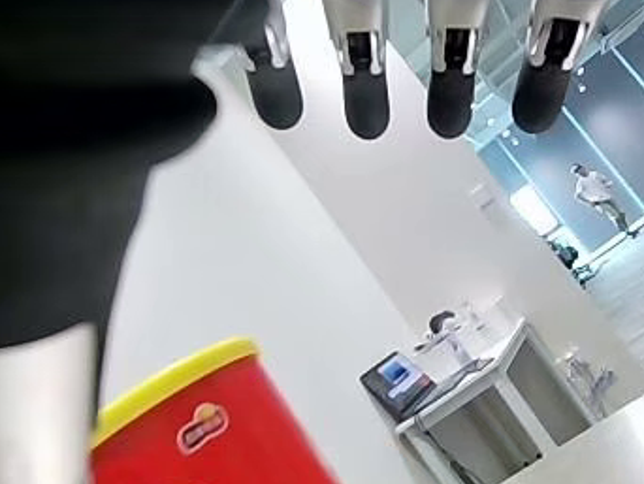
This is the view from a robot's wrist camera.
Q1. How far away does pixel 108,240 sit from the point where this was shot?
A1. 5.9 centimeters

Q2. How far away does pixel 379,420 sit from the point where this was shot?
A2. 148.6 centimeters

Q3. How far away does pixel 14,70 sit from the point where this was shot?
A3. 4.8 centimeters

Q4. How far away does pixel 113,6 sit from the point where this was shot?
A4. 4.9 centimeters

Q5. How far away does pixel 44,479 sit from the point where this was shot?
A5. 6.6 centimeters

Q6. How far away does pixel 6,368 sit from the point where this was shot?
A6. 5.8 centimeters

